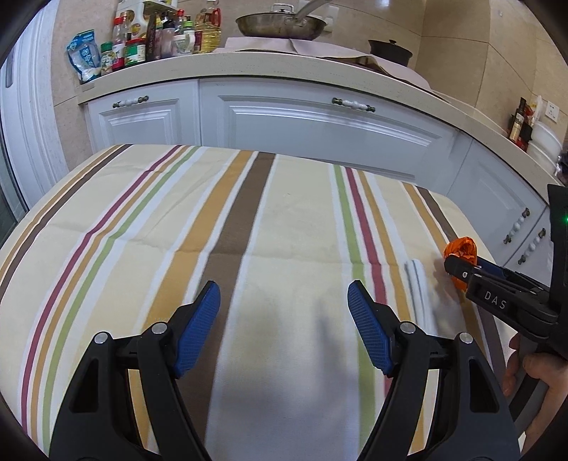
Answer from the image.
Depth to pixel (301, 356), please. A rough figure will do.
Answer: 130 mm
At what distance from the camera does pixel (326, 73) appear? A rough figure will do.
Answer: 411 mm
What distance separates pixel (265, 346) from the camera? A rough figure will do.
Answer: 133 mm
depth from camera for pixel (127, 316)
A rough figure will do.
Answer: 128 mm
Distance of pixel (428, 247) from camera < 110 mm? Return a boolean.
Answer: false
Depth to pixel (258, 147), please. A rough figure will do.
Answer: 556 mm
